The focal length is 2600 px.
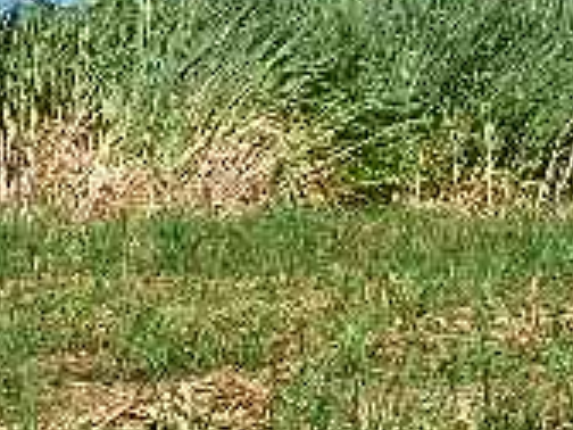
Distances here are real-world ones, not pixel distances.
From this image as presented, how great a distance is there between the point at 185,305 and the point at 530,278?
1678 millimetres

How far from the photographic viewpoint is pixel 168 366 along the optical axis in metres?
8.02

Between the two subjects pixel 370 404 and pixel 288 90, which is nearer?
pixel 370 404

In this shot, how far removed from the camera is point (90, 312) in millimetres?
9443

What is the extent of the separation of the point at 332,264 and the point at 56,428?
471cm

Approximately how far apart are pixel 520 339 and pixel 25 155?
8291 mm

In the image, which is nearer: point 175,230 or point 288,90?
point 175,230

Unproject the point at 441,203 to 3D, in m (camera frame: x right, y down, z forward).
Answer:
(1.02, -0.08, 17.00)

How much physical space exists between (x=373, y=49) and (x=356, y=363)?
10011mm

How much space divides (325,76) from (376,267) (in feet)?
20.1

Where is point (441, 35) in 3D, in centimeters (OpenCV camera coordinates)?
(104, -120, 1747)

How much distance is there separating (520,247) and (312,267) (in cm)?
123

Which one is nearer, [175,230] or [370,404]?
[370,404]

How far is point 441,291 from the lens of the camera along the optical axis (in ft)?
33.3

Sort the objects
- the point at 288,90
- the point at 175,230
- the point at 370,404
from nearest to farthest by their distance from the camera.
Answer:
the point at 370,404 → the point at 175,230 → the point at 288,90

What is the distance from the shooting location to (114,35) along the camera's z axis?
16875 millimetres

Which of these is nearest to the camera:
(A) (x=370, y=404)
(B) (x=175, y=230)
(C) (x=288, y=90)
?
(A) (x=370, y=404)

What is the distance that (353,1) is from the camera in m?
17.5

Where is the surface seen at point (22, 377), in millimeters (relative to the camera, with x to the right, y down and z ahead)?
(-771, 472, 7563)

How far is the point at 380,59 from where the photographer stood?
1725 centimetres

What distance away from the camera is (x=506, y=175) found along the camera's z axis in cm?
1717

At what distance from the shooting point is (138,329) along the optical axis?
8.62m

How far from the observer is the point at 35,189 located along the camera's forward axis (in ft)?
54.4
